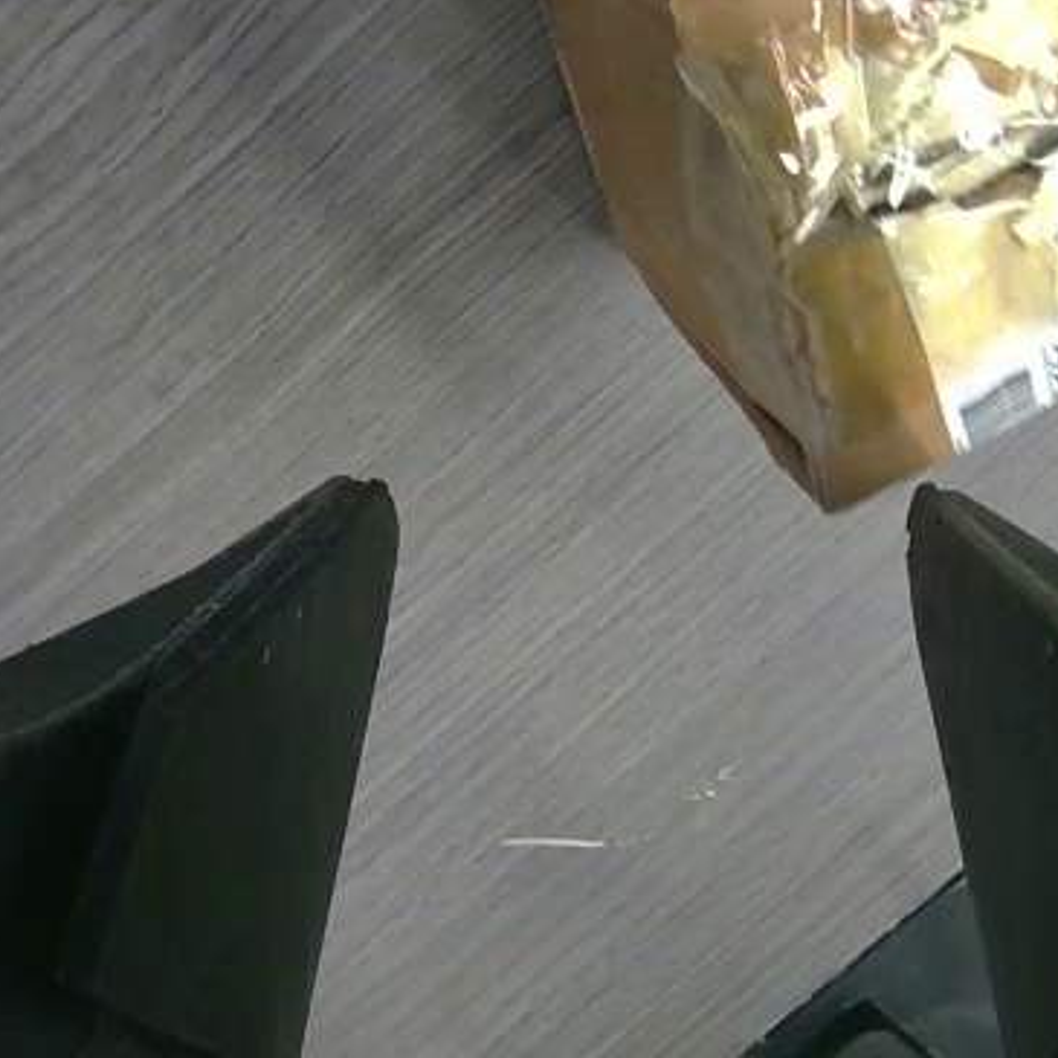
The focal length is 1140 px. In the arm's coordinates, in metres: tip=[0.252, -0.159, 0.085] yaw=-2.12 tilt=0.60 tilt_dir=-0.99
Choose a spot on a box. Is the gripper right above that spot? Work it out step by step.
Box: pixel (1010, 7)
Going straight down, the gripper lands at: (543, 343)
Gap right in the image ≈ 0.029 m
Gap up in the image ≈ 0.064 m
Image right, in the arm's axes = (cos(yaw), sin(yaw)) = (cos(-2.12), sin(-2.12)) = (-0.522, -0.853)
Image up, in the arm's axes = (-sin(yaw), cos(yaw)) = (0.853, -0.522)
Move = gap right × image right + gap up × image up = 0.029 × (-0.522, -0.853) + 0.064 × (0.853, -0.522) = (0.039, -0.058) m
Target = tip + move = (0.252, -0.159) + (0.039, -0.058) = (0.291, -0.217) m
Distance to move = √(0.039² + (-0.058)²) = 0.070 m
Lined up (within 0.02 m)? 0.070 ≥ 0.02, so no
